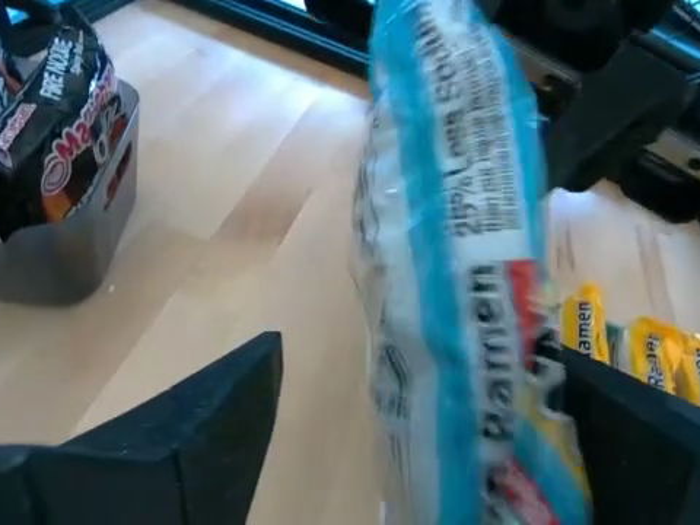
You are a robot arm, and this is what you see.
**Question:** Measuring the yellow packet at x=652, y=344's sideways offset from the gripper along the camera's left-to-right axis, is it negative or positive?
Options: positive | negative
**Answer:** positive

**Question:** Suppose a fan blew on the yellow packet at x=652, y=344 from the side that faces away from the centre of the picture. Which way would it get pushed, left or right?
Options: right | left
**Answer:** left

